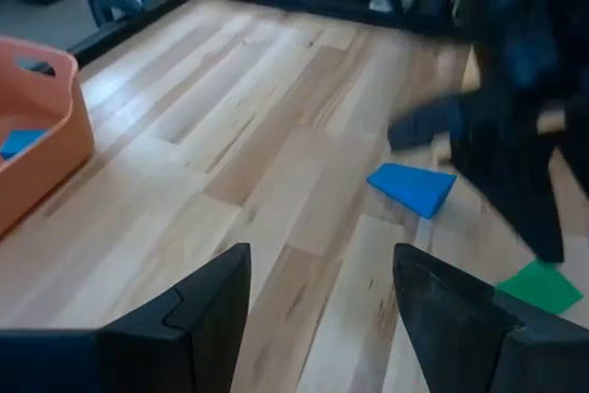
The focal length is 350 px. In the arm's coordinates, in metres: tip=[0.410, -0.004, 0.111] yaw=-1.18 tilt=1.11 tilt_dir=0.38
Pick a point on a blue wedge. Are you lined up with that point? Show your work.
Blue wedge: pixel (413, 186)
Going straight down, the gripper lands at: (310, 382)
Gap right in the picture: about 0.083 m
Gap up in the picture: about 0.133 m
Picture right, in the arm's axes = (cos(yaw), sin(yaw)) = (cos(-1.18), sin(-1.18)) = (0.381, -0.925)
Picture up, in the arm's axes = (-sin(yaw), cos(yaw)) = (0.925, 0.381)
Move = gap right * picture right + gap up * picture up = 0.083 * (0.381, -0.925) + 0.133 * (0.925, 0.381) = (0.155, -0.026) m
New position = tip + move = (0.410, -0.004) + (0.155, -0.026) = (0.565, -0.030) m
Distance to move = sqrt(0.155^2 + (-0.026)^2) = 0.157 m
Lined up (within 0.02 m)? 0.157 >= 0.02, so no
